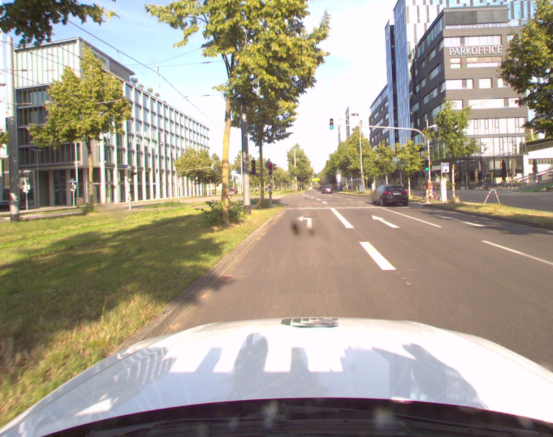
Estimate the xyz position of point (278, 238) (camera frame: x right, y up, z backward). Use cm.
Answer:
(10, -52, -1006)

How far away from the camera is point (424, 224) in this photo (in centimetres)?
1248

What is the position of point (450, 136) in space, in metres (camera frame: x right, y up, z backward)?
(10.41, 4.81, -19.69)

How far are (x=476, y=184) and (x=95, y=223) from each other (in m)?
48.9

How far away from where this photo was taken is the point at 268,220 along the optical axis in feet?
45.0

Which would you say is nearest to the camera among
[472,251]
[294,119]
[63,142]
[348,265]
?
[348,265]

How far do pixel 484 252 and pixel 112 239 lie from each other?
9.91 meters

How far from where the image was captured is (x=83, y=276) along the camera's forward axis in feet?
19.6

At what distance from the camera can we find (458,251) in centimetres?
752

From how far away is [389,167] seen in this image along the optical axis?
125 feet

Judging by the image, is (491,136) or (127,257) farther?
(491,136)

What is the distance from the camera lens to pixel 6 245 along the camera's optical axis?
10222 mm

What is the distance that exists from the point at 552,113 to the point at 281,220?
1129 cm

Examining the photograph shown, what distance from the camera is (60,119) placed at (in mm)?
20940

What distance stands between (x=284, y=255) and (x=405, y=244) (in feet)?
10.3

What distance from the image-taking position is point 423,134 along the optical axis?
842 inches

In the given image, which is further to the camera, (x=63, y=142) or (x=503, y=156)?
(x=503, y=156)

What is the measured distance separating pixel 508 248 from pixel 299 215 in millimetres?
10518

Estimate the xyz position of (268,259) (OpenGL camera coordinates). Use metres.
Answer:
(-0.13, -0.80, -7.30)

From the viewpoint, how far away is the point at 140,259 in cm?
731

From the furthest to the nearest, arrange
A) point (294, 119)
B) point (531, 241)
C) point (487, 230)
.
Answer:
1. point (294, 119)
2. point (487, 230)
3. point (531, 241)

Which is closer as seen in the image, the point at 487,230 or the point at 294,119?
the point at 487,230

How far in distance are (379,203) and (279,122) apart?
1054 cm
